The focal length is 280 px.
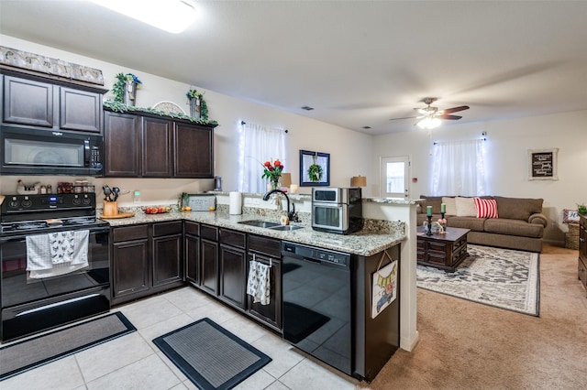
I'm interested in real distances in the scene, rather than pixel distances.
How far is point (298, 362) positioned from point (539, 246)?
528cm

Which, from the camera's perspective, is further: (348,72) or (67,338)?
(348,72)

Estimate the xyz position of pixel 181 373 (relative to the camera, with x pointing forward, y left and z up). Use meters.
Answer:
(1.94, 0.79, -1.26)

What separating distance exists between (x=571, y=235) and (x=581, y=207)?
37.6 inches

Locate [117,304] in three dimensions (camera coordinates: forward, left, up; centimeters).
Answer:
(291, 185, -116)

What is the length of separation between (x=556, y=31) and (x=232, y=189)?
4.30 metres

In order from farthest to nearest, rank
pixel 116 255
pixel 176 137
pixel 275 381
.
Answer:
pixel 176 137, pixel 116 255, pixel 275 381

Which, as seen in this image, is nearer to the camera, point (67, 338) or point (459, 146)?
point (67, 338)

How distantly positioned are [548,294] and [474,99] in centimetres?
312

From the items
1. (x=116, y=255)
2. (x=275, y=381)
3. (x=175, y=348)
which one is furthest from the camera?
(x=116, y=255)

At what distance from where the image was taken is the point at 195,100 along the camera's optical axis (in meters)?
3.99

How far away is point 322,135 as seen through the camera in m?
6.53

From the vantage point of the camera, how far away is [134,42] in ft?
9.34

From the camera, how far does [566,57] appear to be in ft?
10.2

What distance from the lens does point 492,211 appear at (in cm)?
586

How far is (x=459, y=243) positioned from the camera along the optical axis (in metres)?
4.29

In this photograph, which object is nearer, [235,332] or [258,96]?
[235,332]

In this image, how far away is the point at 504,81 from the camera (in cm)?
384

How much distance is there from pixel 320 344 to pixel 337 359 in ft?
0.51

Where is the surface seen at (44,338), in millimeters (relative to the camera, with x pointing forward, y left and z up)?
(2338, 2110, -1216)

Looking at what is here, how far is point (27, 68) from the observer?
2471mm

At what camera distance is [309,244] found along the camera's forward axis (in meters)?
2.03

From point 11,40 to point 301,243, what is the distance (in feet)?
11.4
